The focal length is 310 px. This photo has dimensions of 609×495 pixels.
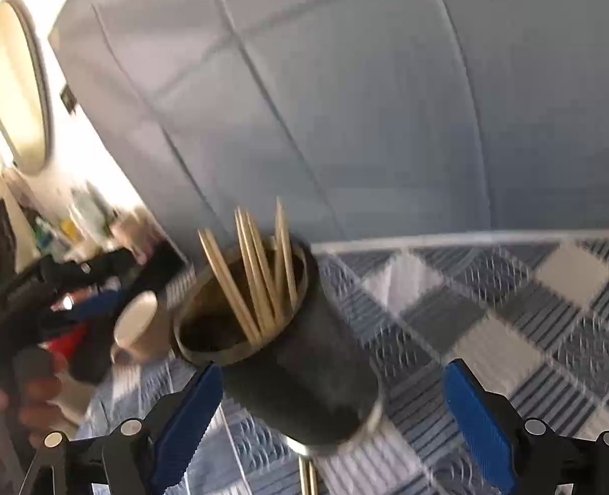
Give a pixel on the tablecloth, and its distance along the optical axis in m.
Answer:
(581, 329), 0.194 m

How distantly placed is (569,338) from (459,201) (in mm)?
190

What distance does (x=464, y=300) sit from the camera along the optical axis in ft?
0.938

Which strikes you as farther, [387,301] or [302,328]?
[387,301]

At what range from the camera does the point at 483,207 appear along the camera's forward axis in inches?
11.98

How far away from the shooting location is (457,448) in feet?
0.592

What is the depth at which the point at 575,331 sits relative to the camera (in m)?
0.196

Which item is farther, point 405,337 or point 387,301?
point 387,301

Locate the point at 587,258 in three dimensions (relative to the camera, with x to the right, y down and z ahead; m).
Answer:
(0.316, 0.002, 0.238)

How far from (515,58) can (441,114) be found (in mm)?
96

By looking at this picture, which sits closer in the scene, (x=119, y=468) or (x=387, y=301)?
(x=119, y=468)

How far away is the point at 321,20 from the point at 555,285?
0.353m

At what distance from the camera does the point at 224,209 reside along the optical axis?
1.561ft

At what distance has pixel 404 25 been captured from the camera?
0.693 ft

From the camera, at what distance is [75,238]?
0.680m

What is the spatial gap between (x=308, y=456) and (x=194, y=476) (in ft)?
0.454

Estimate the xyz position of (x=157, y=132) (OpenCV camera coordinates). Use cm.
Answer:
(-22.6, -18.0, 41.3)

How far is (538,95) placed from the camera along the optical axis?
0.196 metres
